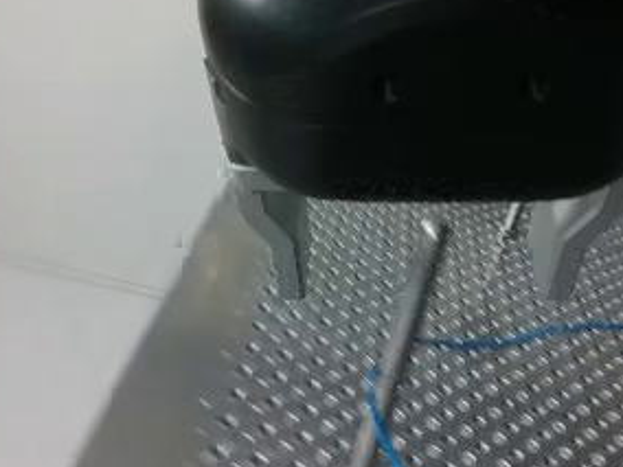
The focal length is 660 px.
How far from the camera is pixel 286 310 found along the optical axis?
442 mm

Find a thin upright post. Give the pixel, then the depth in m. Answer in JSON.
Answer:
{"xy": [398, 345], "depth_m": 0.275}

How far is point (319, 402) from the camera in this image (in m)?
0.376

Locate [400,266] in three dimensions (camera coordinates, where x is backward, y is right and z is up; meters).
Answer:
(-0.514, 0.069, -0.026)

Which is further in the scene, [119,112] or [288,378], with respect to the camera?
[119,112]

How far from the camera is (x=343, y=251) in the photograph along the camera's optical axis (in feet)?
1.693

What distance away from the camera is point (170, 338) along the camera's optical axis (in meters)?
0.400

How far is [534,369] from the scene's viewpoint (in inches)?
17.09

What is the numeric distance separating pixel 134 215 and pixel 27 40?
1.197 feet

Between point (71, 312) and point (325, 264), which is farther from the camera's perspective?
point (71, 312)

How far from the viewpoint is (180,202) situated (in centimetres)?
134.3

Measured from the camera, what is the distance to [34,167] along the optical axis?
1.352 meters

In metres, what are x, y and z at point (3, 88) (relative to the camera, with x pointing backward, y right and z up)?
(-1.274, -0.553, 0.261)

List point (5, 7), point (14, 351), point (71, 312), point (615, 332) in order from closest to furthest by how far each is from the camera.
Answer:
point (615, 332) < point (5, 7) < point (14, 351) < point (71, 312)

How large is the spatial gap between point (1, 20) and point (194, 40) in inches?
13.14

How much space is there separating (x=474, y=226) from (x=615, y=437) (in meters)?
0.244

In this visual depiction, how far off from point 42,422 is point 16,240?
0.452 meters

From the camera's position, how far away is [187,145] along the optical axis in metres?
1.274

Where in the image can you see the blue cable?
(604, 325)
